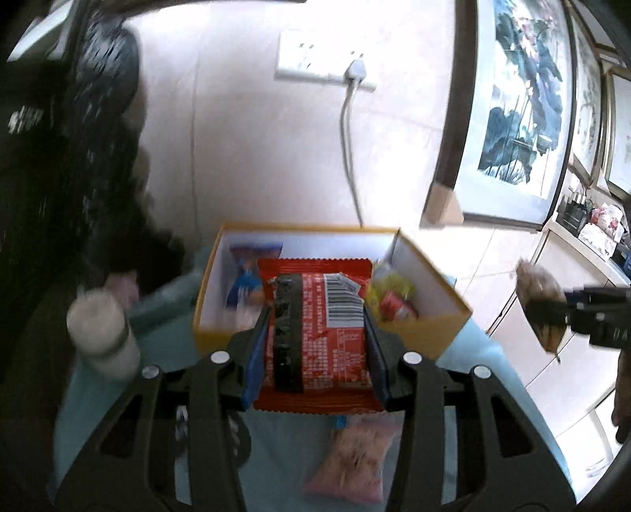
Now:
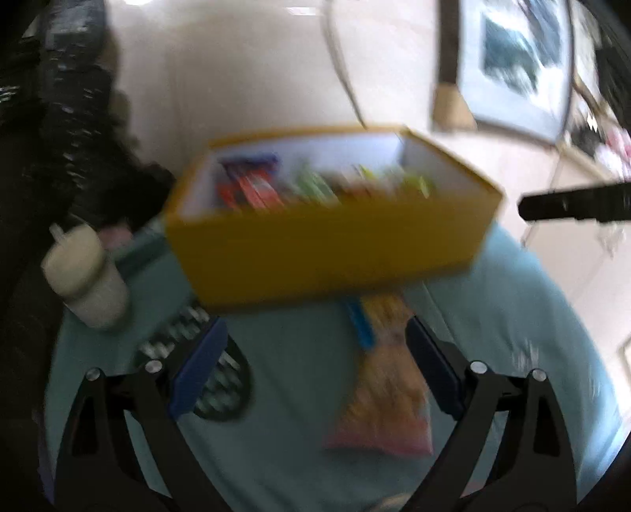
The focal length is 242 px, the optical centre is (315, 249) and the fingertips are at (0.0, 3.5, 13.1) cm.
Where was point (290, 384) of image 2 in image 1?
[280, 447]
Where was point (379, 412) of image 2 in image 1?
[345, 471]
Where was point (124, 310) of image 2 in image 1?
[137, 369]
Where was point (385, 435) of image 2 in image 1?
[348, 487]
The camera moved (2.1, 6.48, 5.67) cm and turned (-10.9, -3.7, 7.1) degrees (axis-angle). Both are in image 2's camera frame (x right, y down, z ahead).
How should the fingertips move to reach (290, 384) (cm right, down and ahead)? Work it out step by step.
Same point in image 1: (280, 447)
Lens distortion: noticeable, but triangulation still works here
Corrected for the turn = (280, 447) rotated by (10.9, 3.7, -7.1) degrees = (318, 381)
Shift in x = 318 - 290 = 28 px
Pixels from centre = 318 - 315 = 3 px
Depth = (focal length × move right - pixels from centre × move ahead) / shift = (242 × 2.1 - 3 × 5.67) / 28 = (508.2 - 17.01) / 28 = 491.19 / 28 = 17.5 cm
Right of the camera ≈ -2.1 cm
Down from the camera ≈ 11.1 cm
From the fingertips = (right, down, depth) - fingertips = (-2.1, 11.1, 17.5) - (0.0, 3.5, 13.1) = (-2.1, 7.6, 4.4) cm
Between the fingers? no
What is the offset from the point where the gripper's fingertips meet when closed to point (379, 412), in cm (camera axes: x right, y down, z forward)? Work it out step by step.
Same point in image 1: (345, 471)
Lens distortion: too large to triangulate
Estimated depth ≈ 15.0 cm
Right of the camera ≈ 4.9 cm
Down from the camera ≈ 12.5 cm
From the fingertips = (right, down, depth) - fingertips = (4.9, 12.5, 15.0) - (0.0, 3.5, 13.1) = (4.9, 9.0, 1.9) cm
Between the fingers? no
